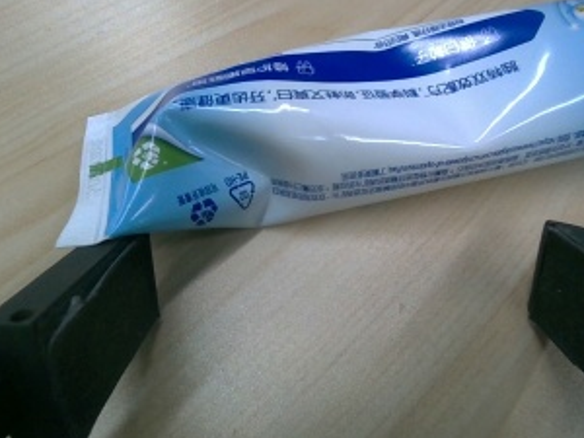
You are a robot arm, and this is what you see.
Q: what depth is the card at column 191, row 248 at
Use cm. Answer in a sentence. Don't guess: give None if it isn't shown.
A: None
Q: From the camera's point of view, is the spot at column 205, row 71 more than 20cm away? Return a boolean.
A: False
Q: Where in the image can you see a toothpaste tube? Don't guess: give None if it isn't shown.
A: column 396, row 127
